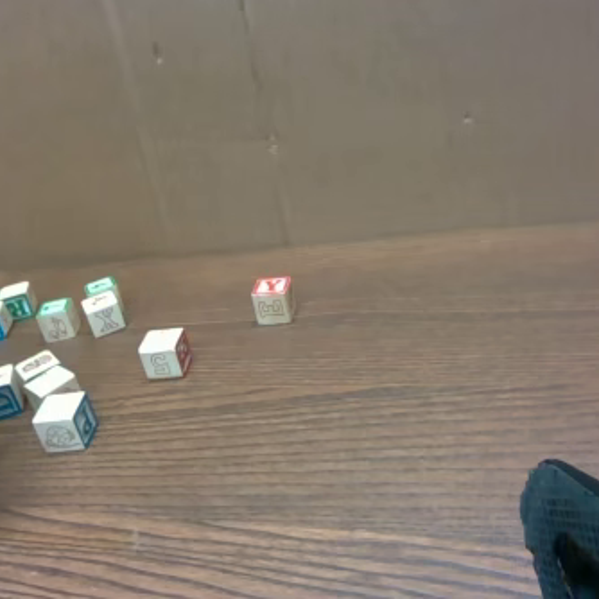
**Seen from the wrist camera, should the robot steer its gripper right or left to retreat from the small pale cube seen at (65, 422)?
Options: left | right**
right

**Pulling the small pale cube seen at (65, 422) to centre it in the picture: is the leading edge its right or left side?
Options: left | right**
right

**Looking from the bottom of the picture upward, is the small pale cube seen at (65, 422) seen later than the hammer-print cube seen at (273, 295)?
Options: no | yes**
no

